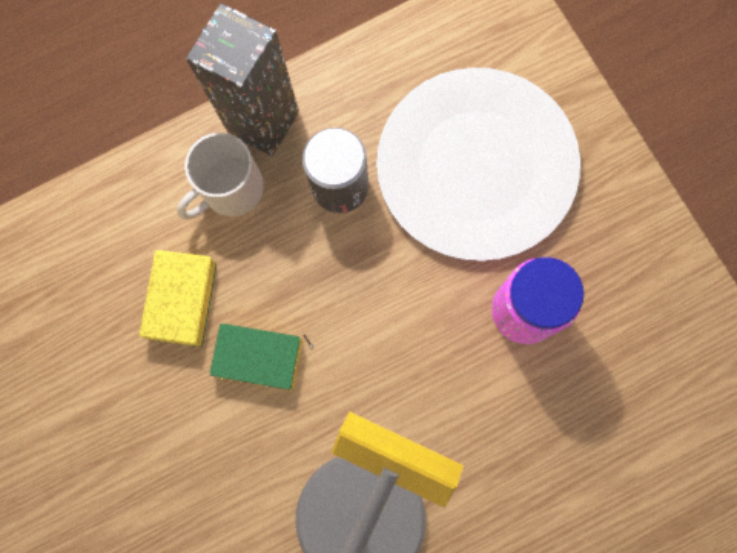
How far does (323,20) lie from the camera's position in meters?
1.974

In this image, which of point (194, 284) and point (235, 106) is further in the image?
point (194, 284)

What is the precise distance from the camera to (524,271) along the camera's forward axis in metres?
0.791

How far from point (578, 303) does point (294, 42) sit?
1.410m

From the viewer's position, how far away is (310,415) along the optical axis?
2.961ft

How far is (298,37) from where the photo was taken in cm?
196.7

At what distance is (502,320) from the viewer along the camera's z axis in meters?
0.859

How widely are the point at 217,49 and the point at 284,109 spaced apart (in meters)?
0.161

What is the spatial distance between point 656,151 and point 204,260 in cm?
137.1

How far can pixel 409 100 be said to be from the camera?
3.145 ft

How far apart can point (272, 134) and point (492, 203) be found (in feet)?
0.948

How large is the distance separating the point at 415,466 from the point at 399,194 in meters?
0.482

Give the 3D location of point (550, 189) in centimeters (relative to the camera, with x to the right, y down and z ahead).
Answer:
(22.8, -10.9, 93.7)

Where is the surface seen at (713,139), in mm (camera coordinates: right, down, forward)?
(862, -344, 1881)

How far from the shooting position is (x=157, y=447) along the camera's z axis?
35.43 inches

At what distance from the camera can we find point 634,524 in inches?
34.19

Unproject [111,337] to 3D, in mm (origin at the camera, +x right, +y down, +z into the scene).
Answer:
(-324, 76, 928)

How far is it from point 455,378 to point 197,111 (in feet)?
1.589

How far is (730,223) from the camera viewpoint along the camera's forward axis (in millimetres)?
1838
